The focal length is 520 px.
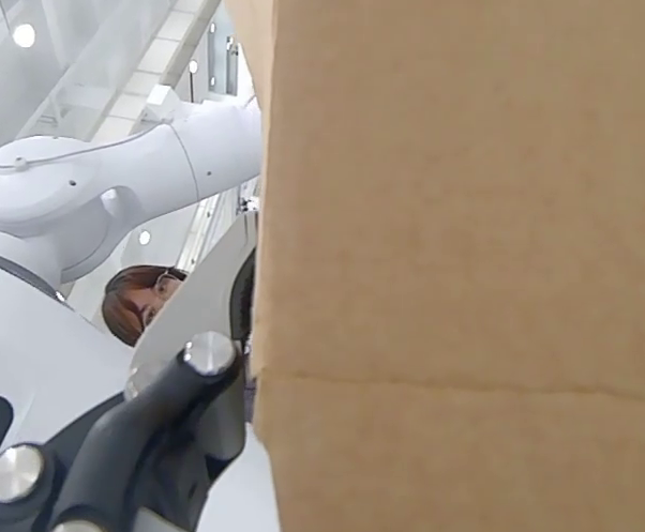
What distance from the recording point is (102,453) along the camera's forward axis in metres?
0.068

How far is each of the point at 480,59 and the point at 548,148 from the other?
2.0 cm

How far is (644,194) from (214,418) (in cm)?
7.5

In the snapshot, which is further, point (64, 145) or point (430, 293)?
point (64, 145)

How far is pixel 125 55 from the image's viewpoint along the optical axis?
5.749 m

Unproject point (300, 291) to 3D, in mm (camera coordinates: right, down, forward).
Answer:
(-4, 3, 70)

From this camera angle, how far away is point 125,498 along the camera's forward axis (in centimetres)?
6.5

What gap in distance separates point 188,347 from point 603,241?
6.6 centimetres

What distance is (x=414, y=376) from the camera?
0.066 m

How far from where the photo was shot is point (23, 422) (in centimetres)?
30.9

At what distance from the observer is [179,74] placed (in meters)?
5.861

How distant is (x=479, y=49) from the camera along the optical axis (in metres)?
0.088

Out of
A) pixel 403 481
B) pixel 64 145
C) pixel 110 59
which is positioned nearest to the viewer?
pixel 403 481

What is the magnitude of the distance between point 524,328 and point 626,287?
0.056ft

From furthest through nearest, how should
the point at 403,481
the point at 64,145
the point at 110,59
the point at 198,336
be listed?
the point at 110,59
the point at 64,145
the point at 198,336
the point at 403,481

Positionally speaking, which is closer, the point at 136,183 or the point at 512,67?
the point at 512,67

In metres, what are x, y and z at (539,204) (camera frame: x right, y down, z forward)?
(0.032, -0.009, 0.077)

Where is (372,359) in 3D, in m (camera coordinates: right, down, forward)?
(0.006, 0.012, 0.067)

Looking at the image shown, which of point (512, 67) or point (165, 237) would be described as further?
point (165, 237)

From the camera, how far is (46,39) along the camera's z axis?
15.858 ft

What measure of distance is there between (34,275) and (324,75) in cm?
41.3

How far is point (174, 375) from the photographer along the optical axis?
80 mm

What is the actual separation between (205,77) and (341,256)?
656.8 cm
